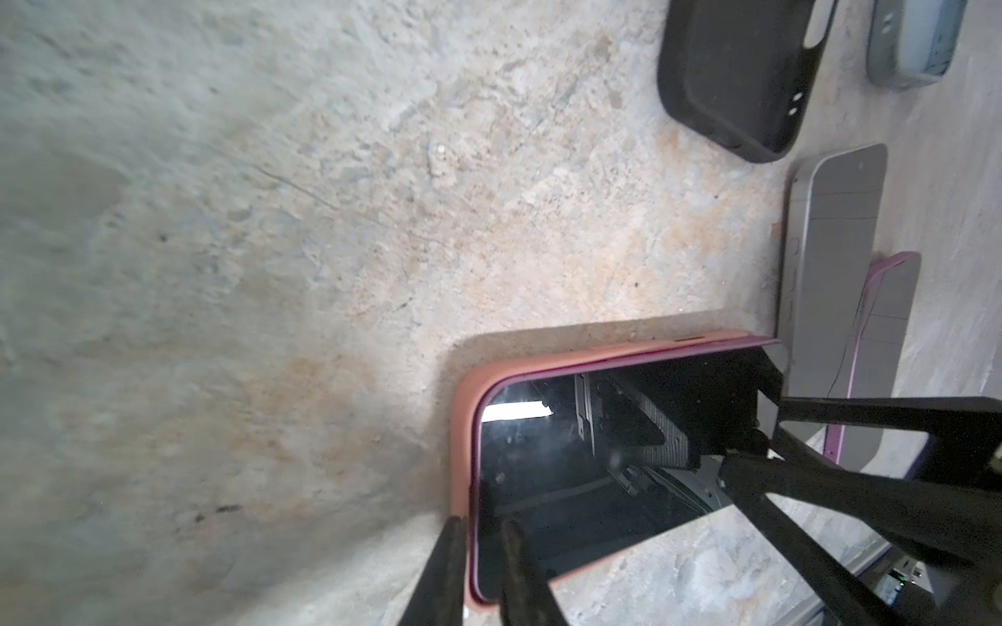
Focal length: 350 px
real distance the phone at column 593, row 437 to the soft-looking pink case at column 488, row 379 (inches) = 1.7
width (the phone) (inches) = 2.9
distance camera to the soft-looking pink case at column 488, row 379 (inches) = 3.8
